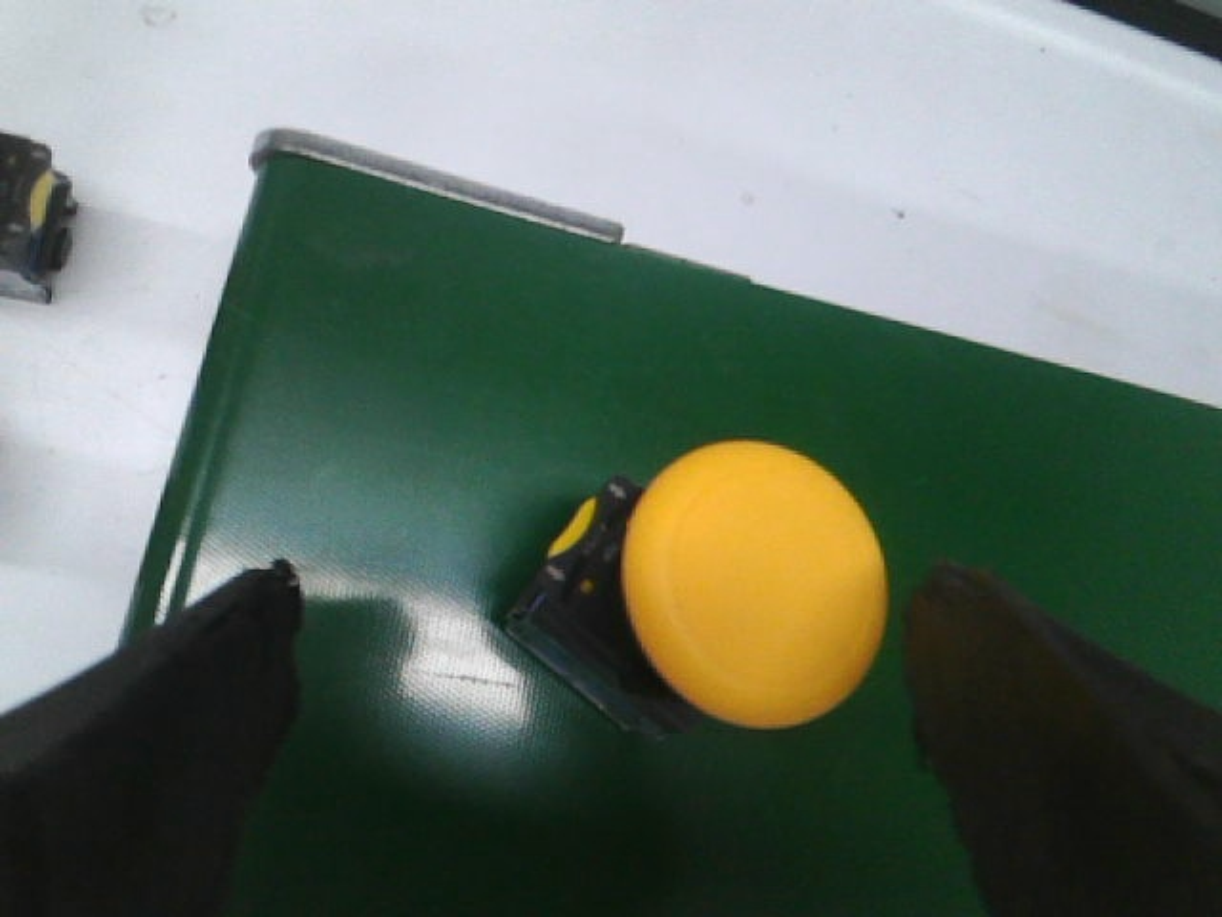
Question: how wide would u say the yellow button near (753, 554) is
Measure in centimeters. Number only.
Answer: 3.6

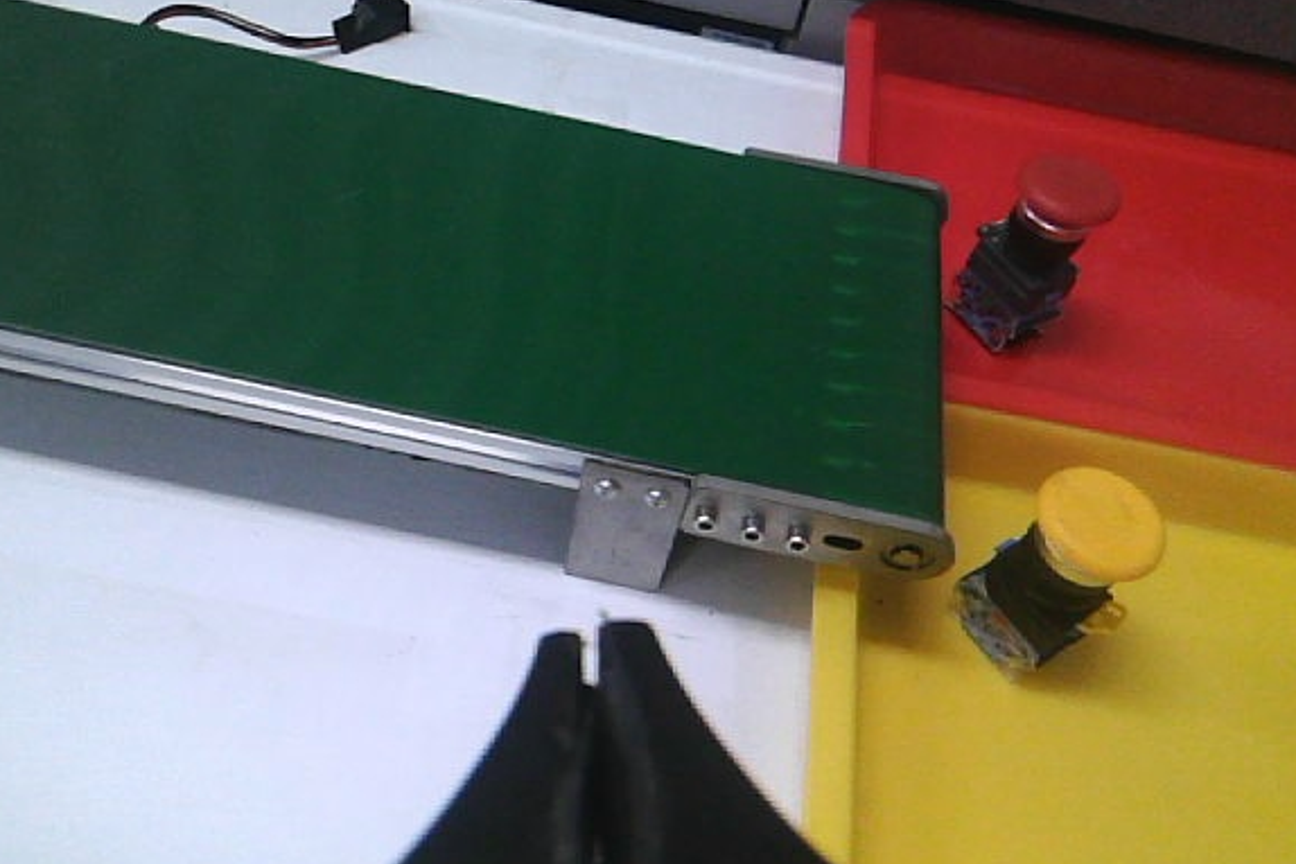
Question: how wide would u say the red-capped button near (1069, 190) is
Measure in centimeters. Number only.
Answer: 3.7

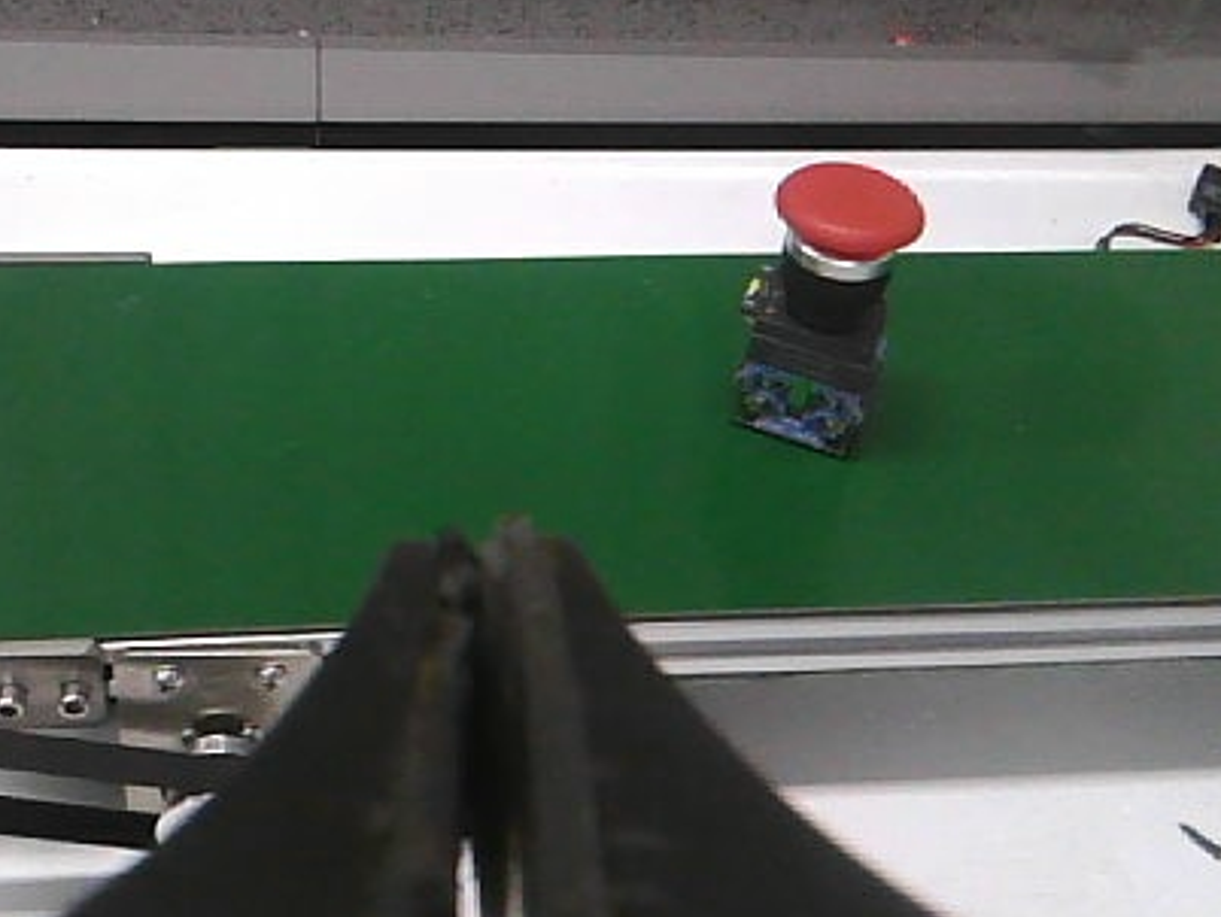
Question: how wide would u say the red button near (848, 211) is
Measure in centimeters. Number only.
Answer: 3.8

